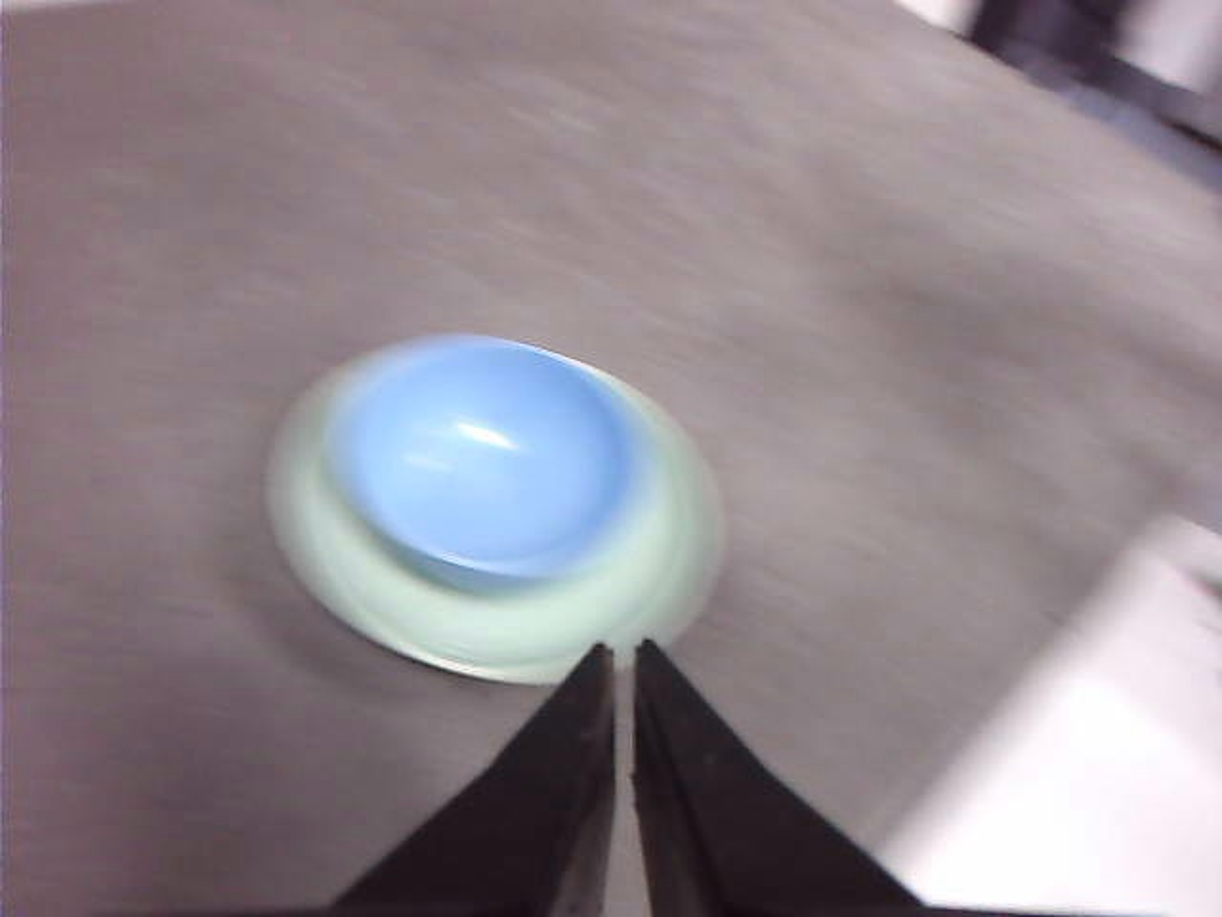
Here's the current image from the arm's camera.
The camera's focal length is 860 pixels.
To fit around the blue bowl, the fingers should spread 5.7 in.
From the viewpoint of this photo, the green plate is 15.7 in away.
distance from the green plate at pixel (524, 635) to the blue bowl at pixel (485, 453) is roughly 4.3 in
